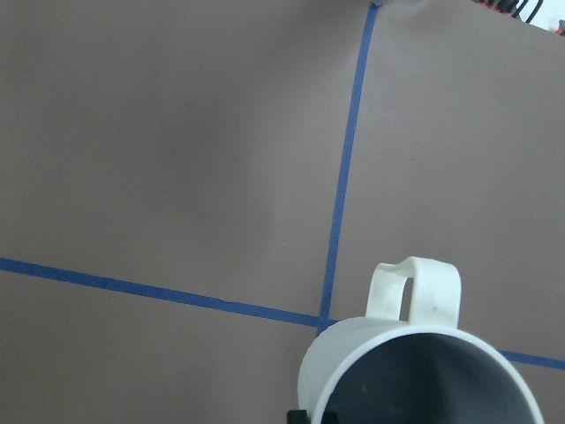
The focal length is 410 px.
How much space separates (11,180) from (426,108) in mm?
416

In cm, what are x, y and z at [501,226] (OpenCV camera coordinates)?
(24.4, 1.3, 45.7)

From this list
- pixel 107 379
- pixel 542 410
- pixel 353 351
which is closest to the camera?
pixel 353 351

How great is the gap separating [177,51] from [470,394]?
371mm

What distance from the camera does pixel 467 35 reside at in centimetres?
48.0

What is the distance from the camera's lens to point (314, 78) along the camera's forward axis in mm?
428

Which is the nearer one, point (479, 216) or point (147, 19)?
point (147, 19)

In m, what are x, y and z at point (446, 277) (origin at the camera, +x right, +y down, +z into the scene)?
(0.071, 0.027, 0.178)

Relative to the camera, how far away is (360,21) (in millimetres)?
449

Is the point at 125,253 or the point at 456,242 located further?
the point at 456,242

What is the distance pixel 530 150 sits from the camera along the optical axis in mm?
479

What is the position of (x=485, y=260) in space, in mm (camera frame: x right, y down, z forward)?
(221, 50, 446)

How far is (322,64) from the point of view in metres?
0.432

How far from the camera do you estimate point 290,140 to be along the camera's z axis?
0.413 meters

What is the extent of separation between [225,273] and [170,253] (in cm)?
5.3

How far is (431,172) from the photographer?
445mm

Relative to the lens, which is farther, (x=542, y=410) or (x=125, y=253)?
(x=542, y=410)

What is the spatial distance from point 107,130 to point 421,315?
32.0 centimetres

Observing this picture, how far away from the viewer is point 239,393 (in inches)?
14.54

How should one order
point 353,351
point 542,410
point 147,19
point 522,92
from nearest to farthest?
point 353,351 < point 147,19 < point 542,410 < point 522,92

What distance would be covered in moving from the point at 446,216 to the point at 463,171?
0.056 meters

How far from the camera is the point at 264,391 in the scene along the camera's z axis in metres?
0.374

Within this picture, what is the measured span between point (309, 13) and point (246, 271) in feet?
0.914
